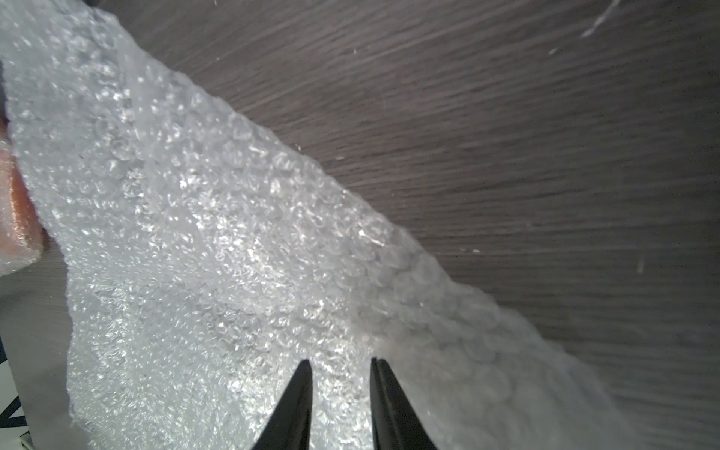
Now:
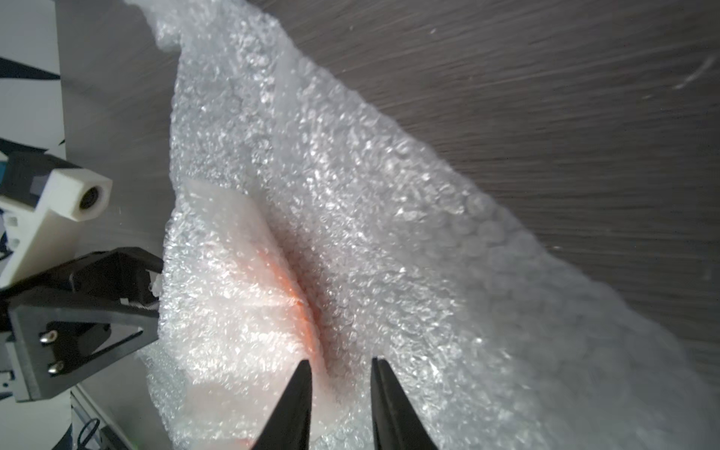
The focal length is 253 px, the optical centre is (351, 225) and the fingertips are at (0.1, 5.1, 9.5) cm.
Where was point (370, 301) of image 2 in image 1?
[292, 342]
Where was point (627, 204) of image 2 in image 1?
[543, 193]
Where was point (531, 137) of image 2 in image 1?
[430, 123]
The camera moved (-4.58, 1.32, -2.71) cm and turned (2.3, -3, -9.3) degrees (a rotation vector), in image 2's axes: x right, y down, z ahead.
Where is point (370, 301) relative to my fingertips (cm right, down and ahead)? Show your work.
Same point in image 1: (292, 342)
Lens distortion: small
With the camera's turn undone = (292, 342) rotated by (-2.3, 3, 9.3) degrees = (286, 343)
Parallax in x = 286 - 370 = -84 px
Pixels from centre = 286 - 351 = -65 px
Depth = (focal length * move right - pixels from centre * move ahead) / parallax = (253 * (-4.58) - (-65) * (-2.71)) / (-84) = (-1158.74 - 176.15) / (-84) = -1334.89 / (-84) = 15.9 cm
Right of the camera ≈ 1.2 cm
Down from the camera ≈ 4.5 cm
Offset = (right, down, depth) - fingertips = (1.2, 4.5, 15.9) - (0.1, 5.1, 9.5) = (1.1, -0.6, 6.4) cm
Would the fingertips close on that exact spot? no
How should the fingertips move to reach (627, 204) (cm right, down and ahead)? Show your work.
Same point in image 1: (543, 193)
Lens distortion: small
With the camera's turn undone = (543, 193) rotated by (-2.3, 3, 9.3) degrees = (566, 236)
Parallax in x = 566 - 627 = -61 px
Pixels from centre = 566 - 351 = 215 px
Depth = (focal length * move right - pixels from centre * move ahead) / parallax = (253 * (-4.58) - 215 * (-2.71)) / (-61) = (-1158.74 - (-582.65)) / (-61) = -576.09 / (-61) = 9.4 cm
Right of the camera = (x - centre x) * depth / focal length = (627 - 351) * 9.4 / 253 = 10.3 cm
Down from the camera = (y - centre y) * depth / focal length = (204 - 225) * 9.4 / 253 = -0.8 cm
Offset = (right, down, depth) - fingertips = (10.3, -0.8, 9.4) - (0.1, 5.1, 9.5) = (10.2, -5.9, -0.1) cm
Would the fingertips close on that exact spot? no
